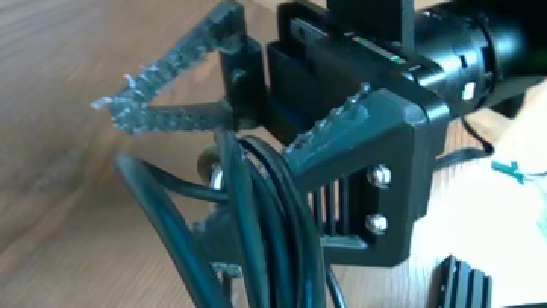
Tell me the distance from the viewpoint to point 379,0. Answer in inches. Approx. 7.4 inches.
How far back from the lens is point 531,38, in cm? Approx. 22.6 centimetres.
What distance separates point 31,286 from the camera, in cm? Approx. 41.8 centimetres.
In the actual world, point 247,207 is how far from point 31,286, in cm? Approx. 40.3 centimetres.
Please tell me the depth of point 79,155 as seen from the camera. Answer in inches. Approx. 20.9 inches.
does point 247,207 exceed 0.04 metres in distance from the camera Yes.
